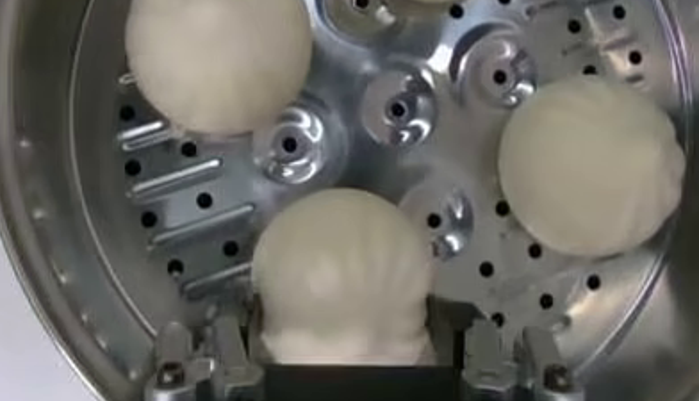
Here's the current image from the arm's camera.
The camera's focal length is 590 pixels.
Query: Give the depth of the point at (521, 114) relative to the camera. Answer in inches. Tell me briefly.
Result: Depth: 10.3 inches.
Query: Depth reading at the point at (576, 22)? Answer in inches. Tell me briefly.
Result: 11.0 inches or so.
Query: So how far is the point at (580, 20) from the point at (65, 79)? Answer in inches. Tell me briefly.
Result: About 9.0 inches, straight-line.
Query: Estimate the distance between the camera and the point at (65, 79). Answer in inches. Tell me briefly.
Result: The point at (65, 79) sits about 8.6 inches away.
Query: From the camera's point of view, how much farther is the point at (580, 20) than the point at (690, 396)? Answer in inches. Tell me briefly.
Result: My estimate is 2.6 inches.
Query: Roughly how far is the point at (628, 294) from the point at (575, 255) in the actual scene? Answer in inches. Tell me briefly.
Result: I get 1.2 inches.
